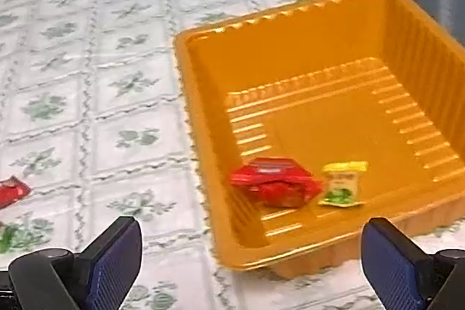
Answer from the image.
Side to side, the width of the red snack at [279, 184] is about 0.035 m.
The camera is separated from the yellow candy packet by 0.386 m.
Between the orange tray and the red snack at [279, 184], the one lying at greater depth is the orange tray.
